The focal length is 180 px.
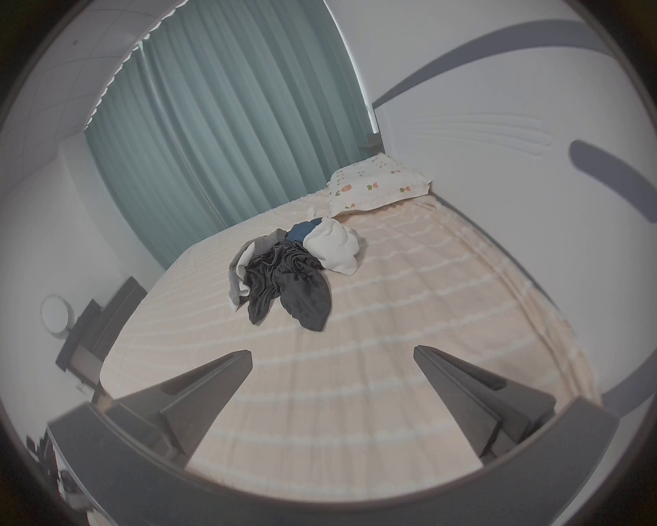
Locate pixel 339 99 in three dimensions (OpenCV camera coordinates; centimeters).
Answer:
(9.3, -130.3, 110.2)

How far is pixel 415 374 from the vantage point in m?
0.235

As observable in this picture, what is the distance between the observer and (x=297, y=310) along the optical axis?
40.5 centimetres

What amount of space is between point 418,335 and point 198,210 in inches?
87.61

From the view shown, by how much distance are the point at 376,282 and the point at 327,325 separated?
0.152m

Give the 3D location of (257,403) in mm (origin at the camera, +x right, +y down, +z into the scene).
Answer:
(-135, 272, 275)

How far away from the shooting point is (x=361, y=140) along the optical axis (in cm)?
132.8

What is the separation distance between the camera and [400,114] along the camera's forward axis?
58.5 centimetres

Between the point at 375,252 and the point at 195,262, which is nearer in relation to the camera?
the point at 375,252

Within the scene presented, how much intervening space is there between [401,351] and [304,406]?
0.628 feet

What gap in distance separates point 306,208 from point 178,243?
2121 millimetres

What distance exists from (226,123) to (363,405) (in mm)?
1946

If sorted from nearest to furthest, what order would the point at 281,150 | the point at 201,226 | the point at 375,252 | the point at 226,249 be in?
the point at 375,252
the point at 226,249
the point at 281,150
the point at 201,226

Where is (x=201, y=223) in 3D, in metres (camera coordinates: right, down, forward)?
(-1.458, -0.464, 1.767)

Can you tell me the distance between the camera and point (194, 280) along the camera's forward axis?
0.829 metres

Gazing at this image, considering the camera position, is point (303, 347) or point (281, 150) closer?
point (303, 347)

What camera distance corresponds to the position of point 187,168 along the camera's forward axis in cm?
137.2

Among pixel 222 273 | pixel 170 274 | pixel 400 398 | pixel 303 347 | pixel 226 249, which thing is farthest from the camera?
pixel 170 274

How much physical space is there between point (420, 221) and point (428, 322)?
36.3cm

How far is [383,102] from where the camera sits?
0.693m

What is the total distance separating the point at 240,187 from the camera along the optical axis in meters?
1.544

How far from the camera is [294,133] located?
1.260 metres
